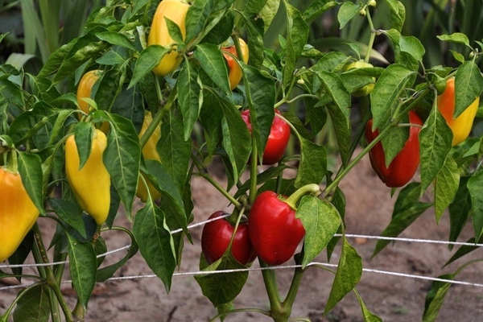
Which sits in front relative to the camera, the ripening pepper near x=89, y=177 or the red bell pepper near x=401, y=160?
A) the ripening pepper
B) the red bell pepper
A
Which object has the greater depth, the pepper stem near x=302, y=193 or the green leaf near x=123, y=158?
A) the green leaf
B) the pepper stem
B
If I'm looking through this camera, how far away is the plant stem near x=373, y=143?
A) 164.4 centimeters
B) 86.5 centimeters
A
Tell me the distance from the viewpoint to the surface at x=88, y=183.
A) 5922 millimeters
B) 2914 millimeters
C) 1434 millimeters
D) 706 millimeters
C
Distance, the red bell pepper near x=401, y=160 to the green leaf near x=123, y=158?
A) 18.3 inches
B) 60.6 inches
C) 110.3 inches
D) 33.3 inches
A
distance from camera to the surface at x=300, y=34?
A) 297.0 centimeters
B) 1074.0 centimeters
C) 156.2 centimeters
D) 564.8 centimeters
C
